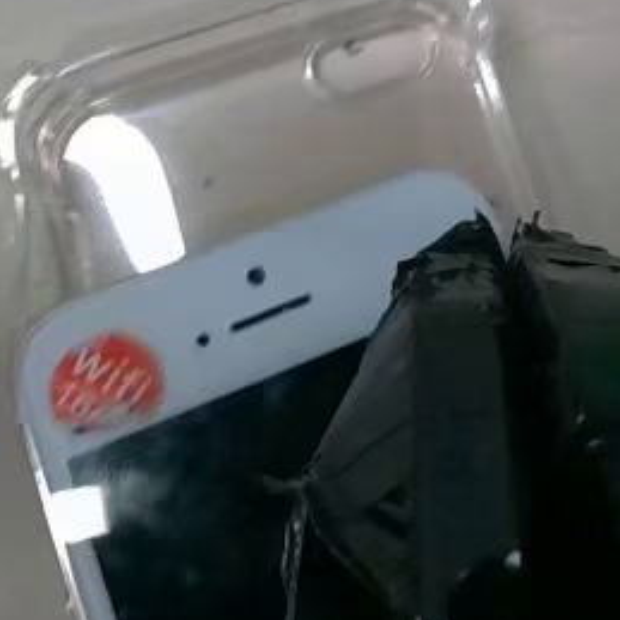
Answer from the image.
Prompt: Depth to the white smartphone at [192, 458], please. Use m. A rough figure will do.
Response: 0.09 m

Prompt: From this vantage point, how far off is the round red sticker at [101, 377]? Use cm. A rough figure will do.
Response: 10 cm

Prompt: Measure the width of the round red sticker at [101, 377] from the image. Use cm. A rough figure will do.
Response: 1 cm

